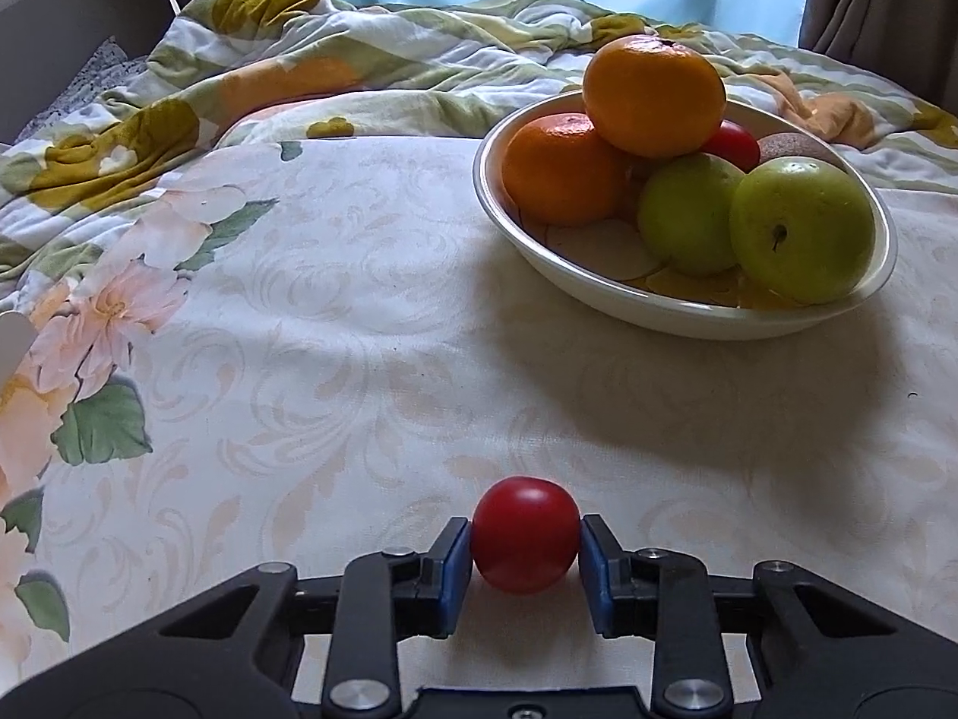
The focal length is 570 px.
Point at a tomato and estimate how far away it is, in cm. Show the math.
Pixel: (525, 524)
Endpoints: (525, 476), (525, 593)
Size in the image = 593 - 476 = 117 px
Real size: about 3.1 cm
Depth = focal length * real size / size in the image = 570 * 3.1 / 117 = 15.1 cm
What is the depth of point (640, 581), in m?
0.107
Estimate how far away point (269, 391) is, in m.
0.207
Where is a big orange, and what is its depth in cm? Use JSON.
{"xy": [656, 99], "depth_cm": 18.5}
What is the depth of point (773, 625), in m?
0.082
